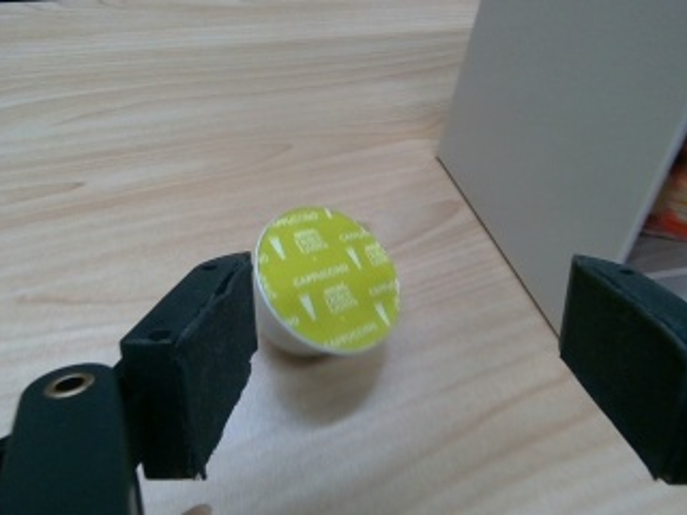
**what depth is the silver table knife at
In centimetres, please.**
I can't answer that: there isn't a silver table knife in the photo.

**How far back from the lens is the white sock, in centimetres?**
I don't see any white sock in this image.

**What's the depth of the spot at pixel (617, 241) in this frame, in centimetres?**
The camera is 14.9 cm from the spot at pixel (617, 241).

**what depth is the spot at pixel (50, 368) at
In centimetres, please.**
About 16.3 cm from the camera.

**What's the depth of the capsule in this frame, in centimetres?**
15.1 cm or so.

